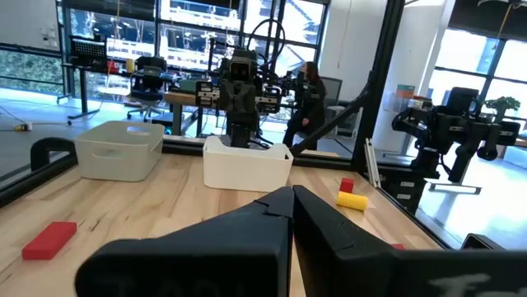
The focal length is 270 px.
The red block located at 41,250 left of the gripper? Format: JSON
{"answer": true}
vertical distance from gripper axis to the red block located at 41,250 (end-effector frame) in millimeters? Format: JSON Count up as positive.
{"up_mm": -170}
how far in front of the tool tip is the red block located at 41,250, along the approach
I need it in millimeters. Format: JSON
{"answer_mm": 166}
